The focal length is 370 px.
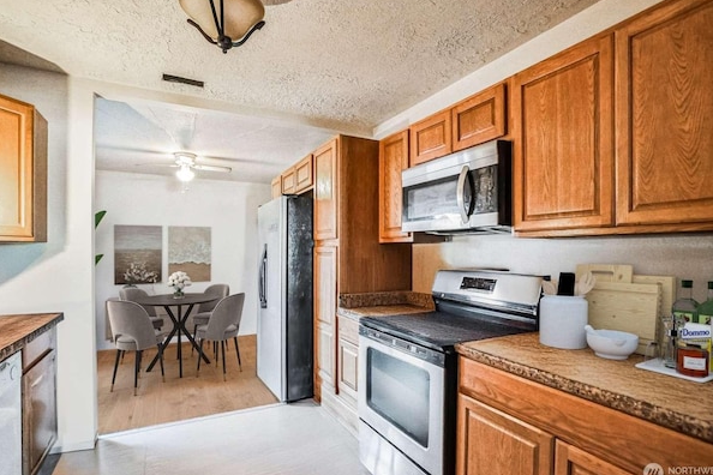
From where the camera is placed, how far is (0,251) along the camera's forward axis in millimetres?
2263

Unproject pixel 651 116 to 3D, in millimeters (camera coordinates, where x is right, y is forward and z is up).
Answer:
(1031, 1291, 422)

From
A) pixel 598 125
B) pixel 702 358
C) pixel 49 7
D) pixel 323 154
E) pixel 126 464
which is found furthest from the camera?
pixel 323 154

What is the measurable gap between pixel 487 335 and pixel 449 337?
0.22 metres

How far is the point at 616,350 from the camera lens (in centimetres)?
135

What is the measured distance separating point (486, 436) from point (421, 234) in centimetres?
135

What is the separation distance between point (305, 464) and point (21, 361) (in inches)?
62.1

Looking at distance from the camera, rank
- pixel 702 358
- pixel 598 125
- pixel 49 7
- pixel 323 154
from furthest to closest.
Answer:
pixel 323 154 > pixel 49 7 > pixel 598 125 > pixel 702 358

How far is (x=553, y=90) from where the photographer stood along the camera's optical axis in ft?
5.31

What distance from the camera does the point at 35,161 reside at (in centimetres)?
216

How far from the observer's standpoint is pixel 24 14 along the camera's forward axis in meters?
1.80

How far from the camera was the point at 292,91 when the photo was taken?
269 centimetres

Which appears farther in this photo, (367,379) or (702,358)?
(367,379)

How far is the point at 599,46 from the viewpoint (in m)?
1.45

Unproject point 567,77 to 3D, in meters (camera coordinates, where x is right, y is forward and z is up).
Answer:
(0.89, 1.57, 0.68)

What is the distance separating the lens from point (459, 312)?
2310 millimetres

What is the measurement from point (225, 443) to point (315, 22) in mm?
2617

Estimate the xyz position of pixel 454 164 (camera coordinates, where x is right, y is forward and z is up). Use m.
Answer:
(0.54, 2.04, 0.40)

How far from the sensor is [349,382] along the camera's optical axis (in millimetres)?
2605

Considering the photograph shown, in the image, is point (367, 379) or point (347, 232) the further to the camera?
point (347, 232)

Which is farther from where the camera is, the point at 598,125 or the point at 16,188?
the point at 16,188

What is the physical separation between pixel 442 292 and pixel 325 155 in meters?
1.42

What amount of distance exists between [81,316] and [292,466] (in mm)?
1664
